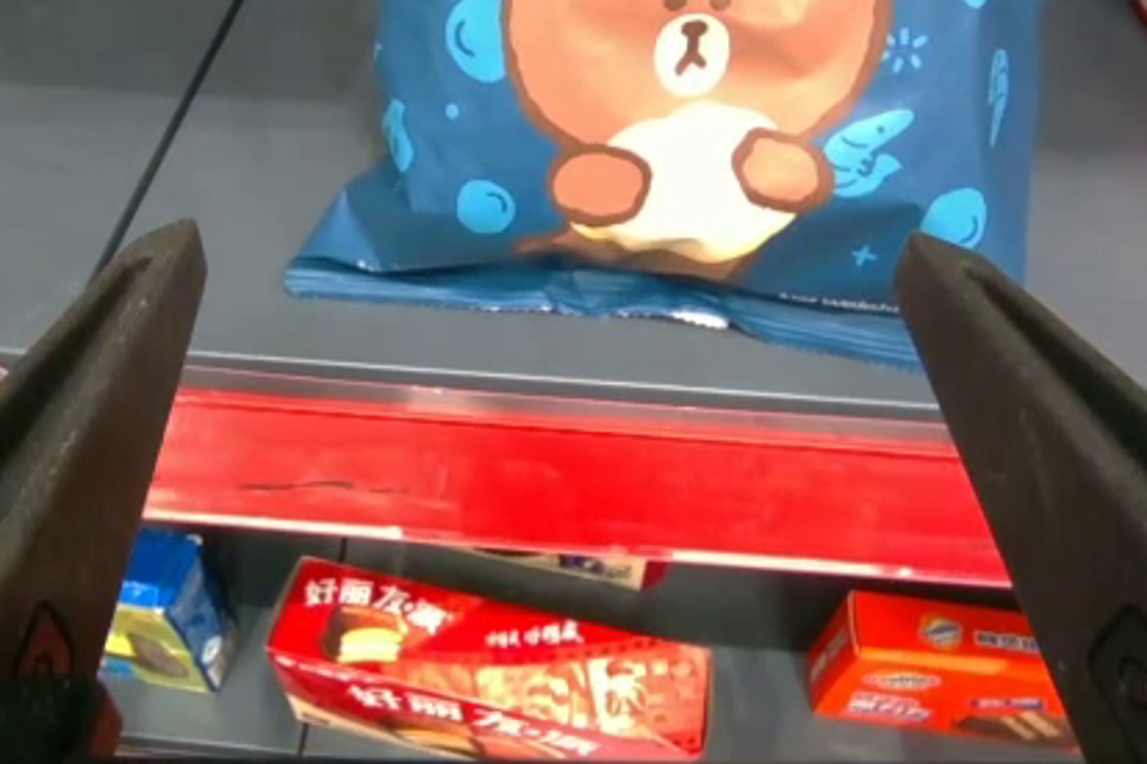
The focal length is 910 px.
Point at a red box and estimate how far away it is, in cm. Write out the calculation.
Position in the image: (444, 671)
Endpoints: (271, 631), (703, 731)
Size in pixels = √((703 - 271)² + (731 - 631)²) = 443 px
Real size ≈ 21.9 cm
Distance from the camera = focal length × real size / size in pixels = 910 × 21.9 / 443 = 45.0 cm
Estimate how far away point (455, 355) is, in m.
0.222
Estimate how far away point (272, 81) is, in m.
0.301
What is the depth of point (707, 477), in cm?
21.3
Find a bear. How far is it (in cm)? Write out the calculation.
Position in the image: (696, 17)
Endpoints: (505, 12), (863, 89)
Size in pixels = √((863 - 505)² + (89 - 12)²) = 366 px
Real size ≈ 7.2 cm
Distance from the camera = focal length × real size / size in pixels = 910 × 7.2 / 366 = 17.9 cm
